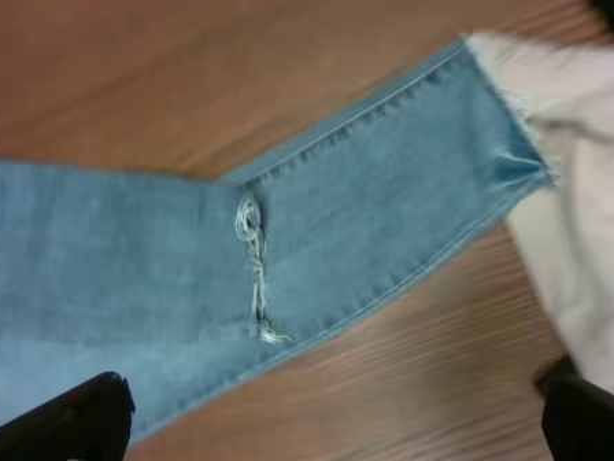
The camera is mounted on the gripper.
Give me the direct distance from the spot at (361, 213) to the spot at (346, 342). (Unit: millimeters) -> 106
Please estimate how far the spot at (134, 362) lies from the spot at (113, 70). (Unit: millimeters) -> 273
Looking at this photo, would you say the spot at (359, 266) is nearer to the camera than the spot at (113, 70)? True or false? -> True
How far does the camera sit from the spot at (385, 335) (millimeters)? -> 352
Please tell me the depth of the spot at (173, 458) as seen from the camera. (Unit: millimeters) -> 393
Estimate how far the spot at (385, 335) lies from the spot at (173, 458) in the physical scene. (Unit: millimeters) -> 217
